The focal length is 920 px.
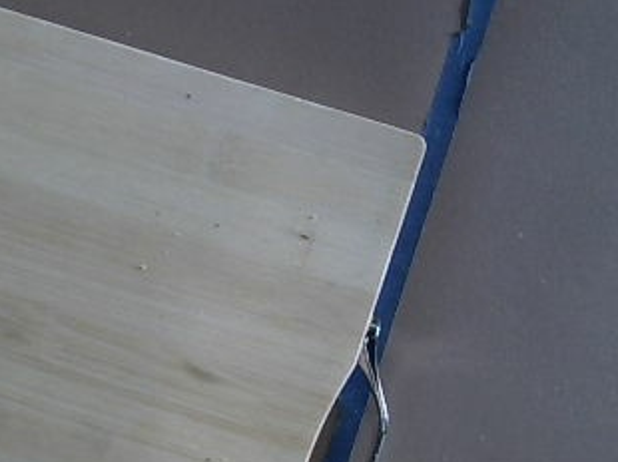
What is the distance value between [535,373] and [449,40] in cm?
12.0

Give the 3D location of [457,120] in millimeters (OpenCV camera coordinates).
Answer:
(51, -38, 334)

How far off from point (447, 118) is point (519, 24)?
0.130 feet

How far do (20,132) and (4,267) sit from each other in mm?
47

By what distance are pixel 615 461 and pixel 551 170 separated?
10.6 cm

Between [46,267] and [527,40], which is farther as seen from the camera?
[527,40]

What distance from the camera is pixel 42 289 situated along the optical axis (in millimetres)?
314

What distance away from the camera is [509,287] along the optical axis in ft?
1.095

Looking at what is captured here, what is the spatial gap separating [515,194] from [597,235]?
3.2 cm

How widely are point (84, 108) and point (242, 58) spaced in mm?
58

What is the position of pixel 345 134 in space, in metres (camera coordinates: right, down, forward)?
(0.012, -0.033, 0.322)

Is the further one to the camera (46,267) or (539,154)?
(539,154)

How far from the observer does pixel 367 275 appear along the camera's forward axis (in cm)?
32.1

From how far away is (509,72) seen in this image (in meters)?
0.335

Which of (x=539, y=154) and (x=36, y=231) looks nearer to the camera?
(x=36, y=231)

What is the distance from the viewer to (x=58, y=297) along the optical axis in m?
0.314

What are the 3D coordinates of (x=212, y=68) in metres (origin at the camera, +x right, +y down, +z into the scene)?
(-0.034, -0.057, 0.329)

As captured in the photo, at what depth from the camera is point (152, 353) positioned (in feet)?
1.035

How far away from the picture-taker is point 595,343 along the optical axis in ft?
1.100

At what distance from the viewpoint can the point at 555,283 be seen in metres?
0.335

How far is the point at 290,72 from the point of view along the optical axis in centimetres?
33.0
